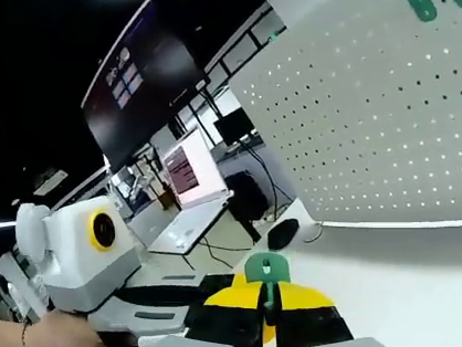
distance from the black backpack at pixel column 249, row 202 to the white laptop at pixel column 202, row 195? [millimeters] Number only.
1849
